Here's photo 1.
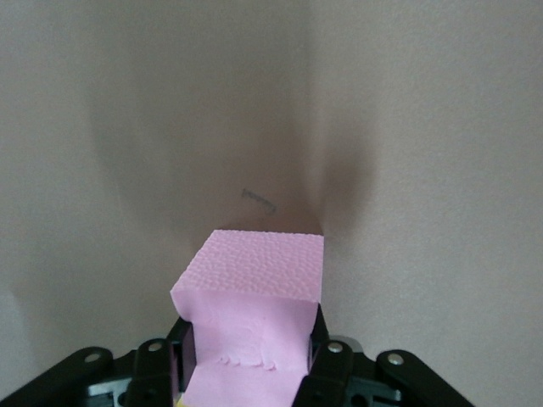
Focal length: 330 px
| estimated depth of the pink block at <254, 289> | 12.6 centimeters |
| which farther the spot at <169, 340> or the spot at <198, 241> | The spot at <198, 241> |
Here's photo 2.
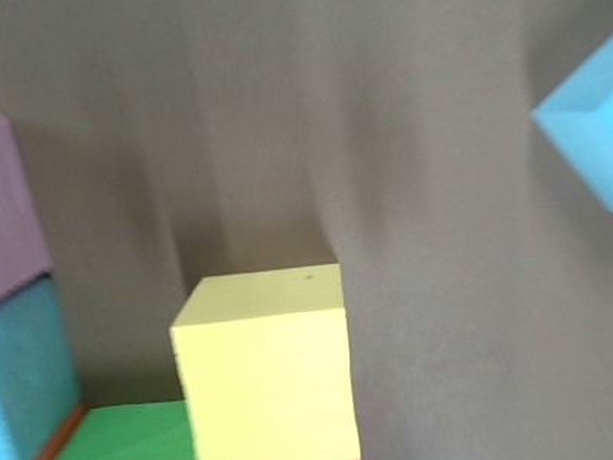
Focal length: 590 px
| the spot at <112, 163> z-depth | 25.1 centimeters |
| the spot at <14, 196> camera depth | 24.1 centimeters |
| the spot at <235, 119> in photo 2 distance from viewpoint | 24.6 centimeters |
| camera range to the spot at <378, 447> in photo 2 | 27.4 centimeters |
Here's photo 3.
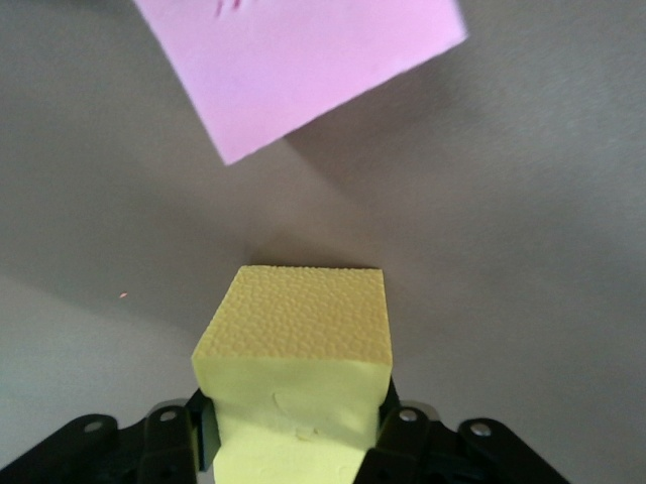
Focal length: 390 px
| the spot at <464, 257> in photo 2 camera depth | 25.6 centimeters |
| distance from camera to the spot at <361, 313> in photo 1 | 18.5 centimeters |
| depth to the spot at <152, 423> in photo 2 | 25.3 centimeters |
